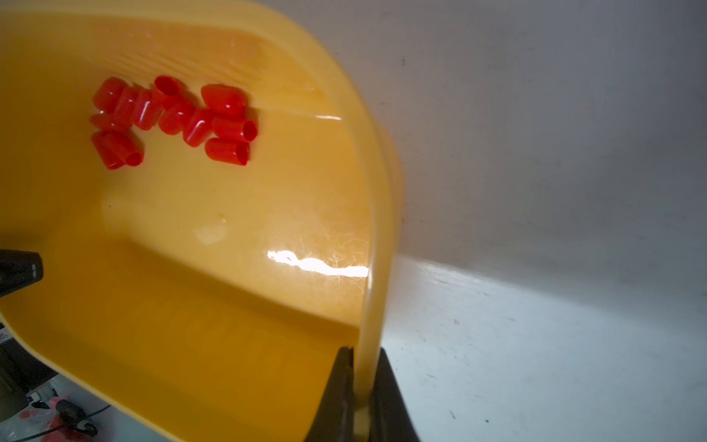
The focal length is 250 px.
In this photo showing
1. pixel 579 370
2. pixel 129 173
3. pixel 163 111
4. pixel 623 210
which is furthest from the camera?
pixel 129 173

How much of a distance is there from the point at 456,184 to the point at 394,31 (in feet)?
0.21

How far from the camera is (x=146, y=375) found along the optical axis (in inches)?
5.64

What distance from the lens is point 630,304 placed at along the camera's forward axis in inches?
3.91

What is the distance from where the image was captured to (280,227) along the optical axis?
0.478ft

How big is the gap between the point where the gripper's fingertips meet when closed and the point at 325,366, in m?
0.06

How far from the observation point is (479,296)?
121 mm

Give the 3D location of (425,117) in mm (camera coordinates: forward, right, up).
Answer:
(104, 30, 40)

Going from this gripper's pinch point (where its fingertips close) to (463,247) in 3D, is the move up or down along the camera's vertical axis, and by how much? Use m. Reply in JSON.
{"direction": "up", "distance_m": 0.038}

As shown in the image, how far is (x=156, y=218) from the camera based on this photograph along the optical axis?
18.0 centimetres

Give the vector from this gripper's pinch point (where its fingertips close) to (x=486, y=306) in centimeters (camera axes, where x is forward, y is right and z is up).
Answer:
(2.7, 6.4, 1.1)

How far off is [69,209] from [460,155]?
0.25 m

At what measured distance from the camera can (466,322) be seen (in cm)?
12.9

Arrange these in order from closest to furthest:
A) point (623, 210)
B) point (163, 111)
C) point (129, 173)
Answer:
point (623, 210), point (163, 111), point (129, 173)

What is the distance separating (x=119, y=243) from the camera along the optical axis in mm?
189

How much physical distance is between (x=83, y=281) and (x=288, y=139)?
6.97 inches

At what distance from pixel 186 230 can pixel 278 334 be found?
9.4cm

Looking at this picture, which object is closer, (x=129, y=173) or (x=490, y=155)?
(x=490, y=155)

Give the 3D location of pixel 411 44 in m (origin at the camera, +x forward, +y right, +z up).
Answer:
(0.097, 0.023, 0.064)

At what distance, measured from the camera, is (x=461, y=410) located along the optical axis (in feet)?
0.49

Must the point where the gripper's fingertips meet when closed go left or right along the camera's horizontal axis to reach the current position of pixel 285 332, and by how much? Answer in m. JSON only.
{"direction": "left", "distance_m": 0.045}

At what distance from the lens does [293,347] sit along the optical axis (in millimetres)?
152

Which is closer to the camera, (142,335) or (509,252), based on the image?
(509,252)

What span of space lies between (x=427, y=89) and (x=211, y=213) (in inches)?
5.68

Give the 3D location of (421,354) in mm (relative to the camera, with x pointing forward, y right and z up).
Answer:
(146, 39, -74)

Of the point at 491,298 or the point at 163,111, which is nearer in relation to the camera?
the point at 491,298
